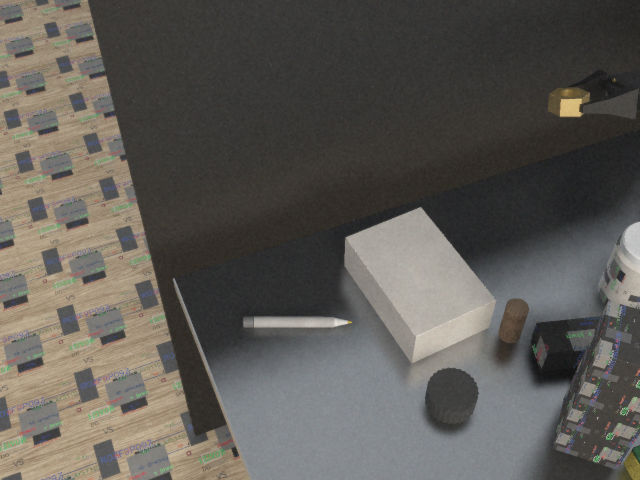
Q1. Give the 3D distance separating the cylinder near x=513, y=320 and the spot at pixel x=80, y=352.
(1) 0.283 m
(2) 1.103 m
(3) 0.559 m
(4) 2.176 m
A1. 2

Q2. Of the cylinder near x=513, y=320 and the spot at pixel x=412, y=194, which one is farther from the camera?
(1) the spot at pixel x=412, y=194
(2) the cylinder near x=513, y=320
A2. 1

Q3. What's the camera's distance to the marker near x=294, y=322?
(1) 0.470 m
(2) 1.056 m
(3) 0.705 m
(4) 1.584 m
A3. 2

Q4. How distant is the box near x=418, y=284 from the spot at pixel x=612, y=341?
(1) 0.535 m
(2) 0.278 m
A4. 2

Q5. What is the depth value of the box near x=418, y=284?
(1) 0.412 m
(2) 0.653 m
(3) 1.034 m
A5. 3

Q6. nearer the camera? the spot at pixel x=481, y=291 or the spot at pixel x=105, y=215
(1) the spot at pixel x=105, y=215
(2) the spot at pixel x=481, y=291
A6. 2

